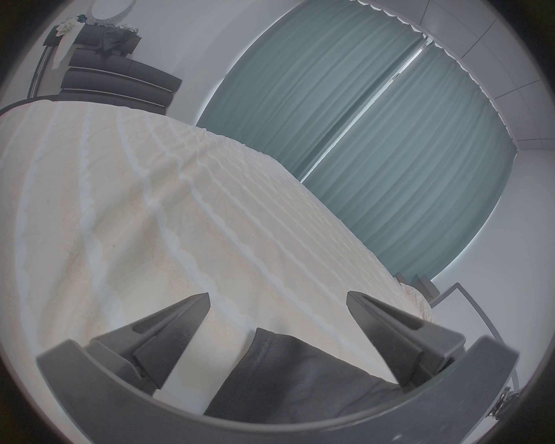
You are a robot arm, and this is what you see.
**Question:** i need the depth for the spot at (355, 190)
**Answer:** 1.237 m.

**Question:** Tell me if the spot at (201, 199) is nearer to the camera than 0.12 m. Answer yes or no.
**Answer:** No.

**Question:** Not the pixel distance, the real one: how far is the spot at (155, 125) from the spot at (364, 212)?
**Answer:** 1.488 m.

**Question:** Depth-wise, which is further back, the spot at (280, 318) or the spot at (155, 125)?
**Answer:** The spot at (155, 125).

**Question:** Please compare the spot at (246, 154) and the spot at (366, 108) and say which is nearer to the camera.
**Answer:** The spot at (246, 154).

